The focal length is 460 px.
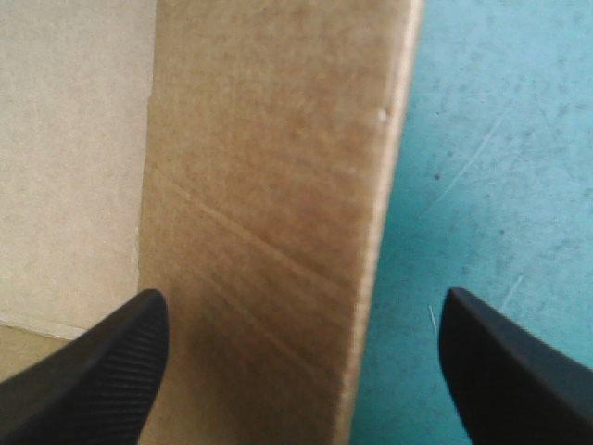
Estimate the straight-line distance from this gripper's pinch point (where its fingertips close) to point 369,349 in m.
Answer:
0.08

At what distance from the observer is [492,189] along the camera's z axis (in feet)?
0.56

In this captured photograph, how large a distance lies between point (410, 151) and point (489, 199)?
0.110ft

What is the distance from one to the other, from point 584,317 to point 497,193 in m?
0.06

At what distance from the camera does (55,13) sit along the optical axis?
0.627 feet

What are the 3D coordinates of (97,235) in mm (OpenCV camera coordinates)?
(-87, 15, 203)

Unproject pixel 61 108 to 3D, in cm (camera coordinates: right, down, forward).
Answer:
(-10.0, -4.0, 19.7)

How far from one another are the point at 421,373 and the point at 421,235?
2.22 inches

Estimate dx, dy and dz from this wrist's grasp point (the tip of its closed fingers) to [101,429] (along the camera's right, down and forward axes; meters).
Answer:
(-0.037, 0.010, -0.037)

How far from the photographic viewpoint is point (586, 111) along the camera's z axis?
159 mm

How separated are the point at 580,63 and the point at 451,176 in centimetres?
5.6

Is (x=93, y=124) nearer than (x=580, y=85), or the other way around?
(x=580, y=85)

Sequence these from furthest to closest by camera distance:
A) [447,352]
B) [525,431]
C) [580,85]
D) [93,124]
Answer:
[93,124] → [580,85] → [447,352] → [525,431]

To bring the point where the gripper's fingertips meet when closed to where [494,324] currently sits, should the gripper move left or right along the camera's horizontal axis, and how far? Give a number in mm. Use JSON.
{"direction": "right", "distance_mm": 40}

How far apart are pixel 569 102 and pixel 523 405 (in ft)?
0.39

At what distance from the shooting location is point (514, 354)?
86 mm

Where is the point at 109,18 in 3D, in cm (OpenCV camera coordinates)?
(-7.5, -7.4, 18.7)

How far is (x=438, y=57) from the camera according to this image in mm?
166

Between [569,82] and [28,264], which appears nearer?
[569,82]

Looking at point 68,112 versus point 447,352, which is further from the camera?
point 68,112

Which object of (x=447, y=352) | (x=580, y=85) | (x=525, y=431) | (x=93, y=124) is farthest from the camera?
(x=93, y=124)

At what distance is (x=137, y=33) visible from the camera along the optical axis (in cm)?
18.6

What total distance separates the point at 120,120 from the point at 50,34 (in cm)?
4.6

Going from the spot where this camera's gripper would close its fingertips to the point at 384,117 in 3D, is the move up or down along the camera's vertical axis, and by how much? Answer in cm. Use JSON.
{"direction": "up", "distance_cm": 4.5}

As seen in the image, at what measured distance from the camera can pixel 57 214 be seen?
205 millimetres

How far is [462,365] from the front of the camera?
4.20 inches

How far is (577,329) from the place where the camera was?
17.1 cm
